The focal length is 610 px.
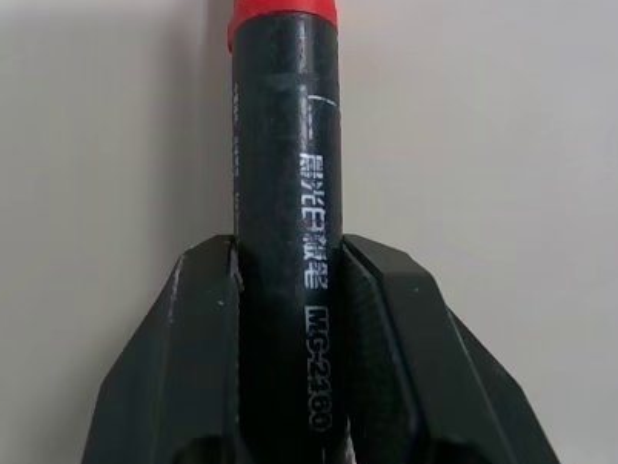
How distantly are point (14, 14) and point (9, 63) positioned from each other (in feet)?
0.037

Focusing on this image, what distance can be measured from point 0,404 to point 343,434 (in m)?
0.060

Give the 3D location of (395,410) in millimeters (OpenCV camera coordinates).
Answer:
(9, 19, 67)

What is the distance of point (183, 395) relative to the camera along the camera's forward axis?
0.202 feet

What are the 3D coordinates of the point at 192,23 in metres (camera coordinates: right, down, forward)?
(-0.022, -0.039, 0.112)

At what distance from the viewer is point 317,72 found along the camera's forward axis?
0.093 m

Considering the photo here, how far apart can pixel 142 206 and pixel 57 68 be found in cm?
3.1

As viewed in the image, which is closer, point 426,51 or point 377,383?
point 377,383

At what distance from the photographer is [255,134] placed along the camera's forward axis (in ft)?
0.298

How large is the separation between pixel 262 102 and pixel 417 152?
0.032m

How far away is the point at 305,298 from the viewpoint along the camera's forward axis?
0.085 metres

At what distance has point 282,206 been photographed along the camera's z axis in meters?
0.088

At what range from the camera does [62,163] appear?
0.105m

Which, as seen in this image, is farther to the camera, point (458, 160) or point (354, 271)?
point (458, 160)

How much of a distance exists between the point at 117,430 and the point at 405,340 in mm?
32

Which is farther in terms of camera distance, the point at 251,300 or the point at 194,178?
the point at 194,178

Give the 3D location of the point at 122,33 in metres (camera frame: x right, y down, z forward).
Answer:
(-0.035, -0.038, 0.111)

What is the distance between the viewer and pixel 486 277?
106mm

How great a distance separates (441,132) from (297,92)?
31 mm

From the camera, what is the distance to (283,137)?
89mm

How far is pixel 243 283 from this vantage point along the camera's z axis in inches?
3.45
